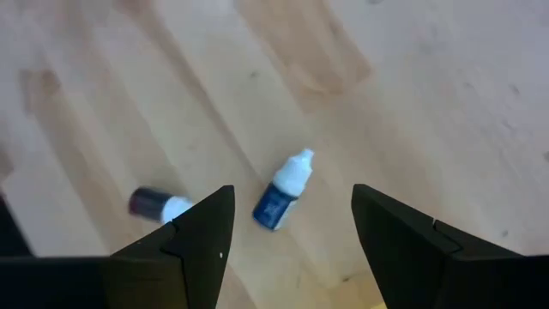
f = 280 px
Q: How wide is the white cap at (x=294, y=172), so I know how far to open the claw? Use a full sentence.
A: Measured across, the white cap at (x=294, y=172) comes to 0.6 inches.
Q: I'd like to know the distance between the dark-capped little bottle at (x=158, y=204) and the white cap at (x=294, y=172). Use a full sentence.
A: A string stretched from the dark-capped little bottle at (x=158, y=204) to the white cap at (x=294, y=172) would measure 3.4 inches.
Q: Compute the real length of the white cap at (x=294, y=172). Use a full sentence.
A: In the real world, the longest dimension of the white cap at (x=294, y=172) is about 1.1 inches.
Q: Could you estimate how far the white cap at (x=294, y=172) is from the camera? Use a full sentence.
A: Relative to the camera, the white cap at (x=294, y=172) sits at a depth of 5.9 inches.
